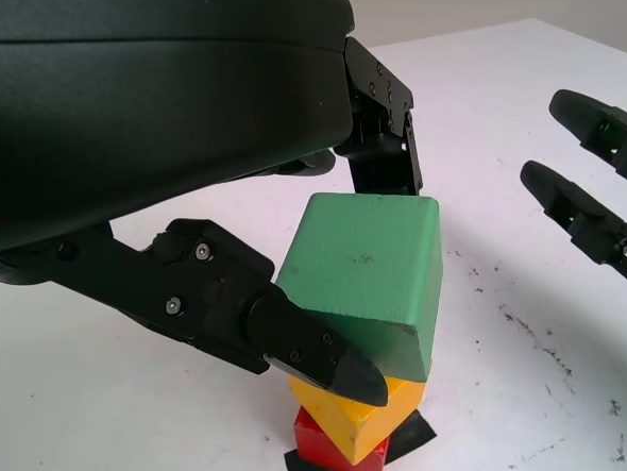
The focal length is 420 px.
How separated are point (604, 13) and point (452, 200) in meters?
0.671

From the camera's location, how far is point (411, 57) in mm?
640

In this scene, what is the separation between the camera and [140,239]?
35.3 cm

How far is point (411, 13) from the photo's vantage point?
2.145 ft

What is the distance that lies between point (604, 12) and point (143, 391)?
967 mm

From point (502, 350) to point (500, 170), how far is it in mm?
217

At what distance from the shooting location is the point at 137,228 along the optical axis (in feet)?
1.194

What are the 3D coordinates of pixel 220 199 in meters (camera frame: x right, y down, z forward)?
(-0.087, -0.034, 0.391)

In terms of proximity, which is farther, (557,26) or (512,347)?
(557,26)

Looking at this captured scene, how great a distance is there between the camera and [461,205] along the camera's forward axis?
39.0 centimetres

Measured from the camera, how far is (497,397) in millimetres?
261

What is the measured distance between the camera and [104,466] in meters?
0.236

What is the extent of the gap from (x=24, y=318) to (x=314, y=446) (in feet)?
0.773

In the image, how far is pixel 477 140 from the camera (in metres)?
0.470

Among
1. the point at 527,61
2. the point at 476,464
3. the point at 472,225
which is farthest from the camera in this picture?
the point at 527,61

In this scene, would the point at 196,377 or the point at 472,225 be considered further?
the point at 472,225

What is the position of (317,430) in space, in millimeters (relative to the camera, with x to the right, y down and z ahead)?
(2, 95, 205)

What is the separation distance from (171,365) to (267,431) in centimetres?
8.0

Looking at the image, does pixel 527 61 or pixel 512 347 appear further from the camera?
pixel 527 61

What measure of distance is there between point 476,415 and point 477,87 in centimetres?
46.2

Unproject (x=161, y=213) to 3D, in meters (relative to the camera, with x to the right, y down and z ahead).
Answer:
(-0.139, -0.020, 0.378)

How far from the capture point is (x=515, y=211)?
0.385 metres

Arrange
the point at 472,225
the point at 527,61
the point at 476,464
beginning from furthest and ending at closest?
1. the point at 527,61
2. the point at 472,225
3. the point at 476,464
